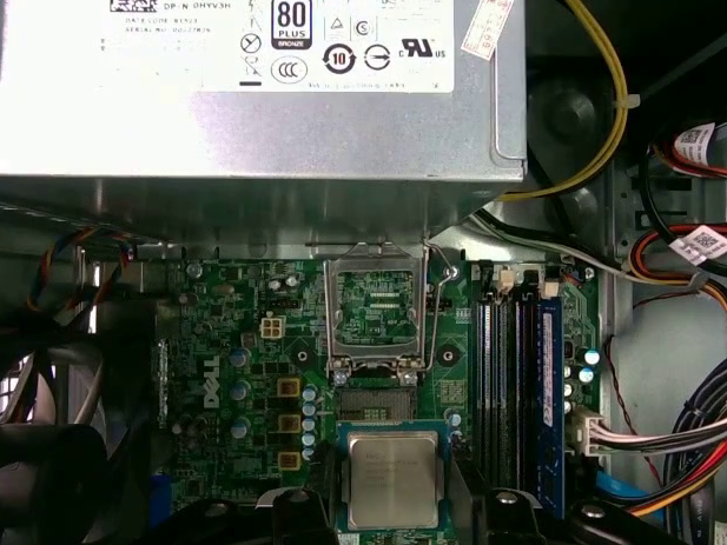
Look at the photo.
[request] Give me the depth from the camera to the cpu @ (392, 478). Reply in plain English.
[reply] Measured from the camera, the cpu @ (392, 478) is 15.1 centimetres away.
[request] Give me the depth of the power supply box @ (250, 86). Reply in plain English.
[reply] Measured from the camera, the power supply box @ (250, 86) is 10.1 centimetres away.
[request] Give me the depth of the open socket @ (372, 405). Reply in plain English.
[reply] Measured from the camera, the open socket @ (372, 405) is 23.9 centimetres away.
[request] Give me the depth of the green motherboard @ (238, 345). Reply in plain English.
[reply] Measured from the camera, the green motherboard @ (238, 345) is 24.0 centimetres away.
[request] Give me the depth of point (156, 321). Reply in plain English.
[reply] Measured from the camera, point (156, 321) is 21.0 centimetres away.
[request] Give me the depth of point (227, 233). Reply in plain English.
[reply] Measured from the camera, point (227, 233) is 20.1 centimetres away.
